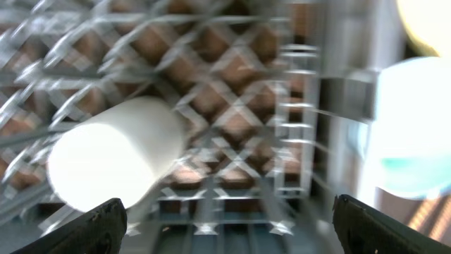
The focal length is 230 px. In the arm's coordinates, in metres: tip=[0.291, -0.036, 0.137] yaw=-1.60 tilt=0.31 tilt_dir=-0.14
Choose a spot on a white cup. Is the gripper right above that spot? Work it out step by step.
White cup: at (115, 154)
Going straight down, the gripper lands at: (221, 139)
Error right in the picture ≈ -0.061 m
Error up in the picture ≈ 0.012 m, after correcting for the viewing angle (in raw pixels, the point is below the landing spot)
Picture right, in the arm's axes = (cos(yaw), sin(yaw)) = (cos(-1.60), sin(-1.60)) = (-0.029, -1.000)
Picture up, in the arm's axes = (-sin(yaw), cos(yaw)) = (1.000, -0.029)
Move = error right × picture right + error up × picture up = -0.061 × (-0.029, -1.000) + 0.012 × (1.000, -0.029) = (0.014, 0.061) m
New position = tip + move = (0.291, -0.036) + (0.014, 0.061) = (0.305, 0.025) m
Length of the move = √(0.014² + 0.061²) = 0.063 m
Lined up (within 0.02 m)? 0.063 ≥ 0.02, so no
